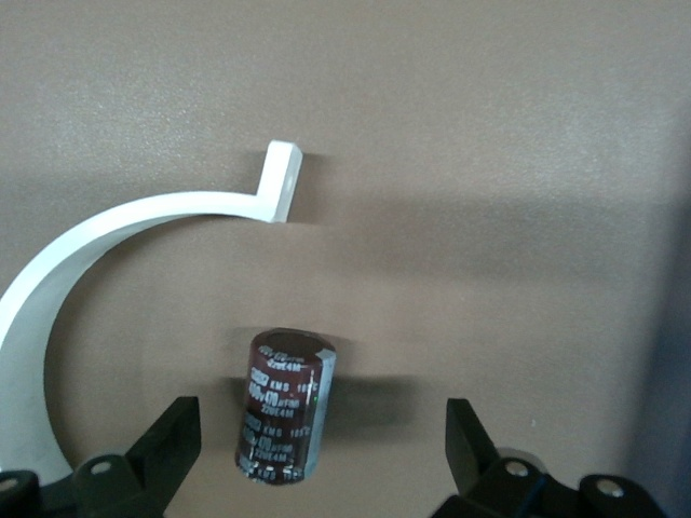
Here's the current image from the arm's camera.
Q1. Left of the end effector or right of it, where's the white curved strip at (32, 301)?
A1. left

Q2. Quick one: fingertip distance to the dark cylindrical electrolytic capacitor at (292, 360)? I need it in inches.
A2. 1.7

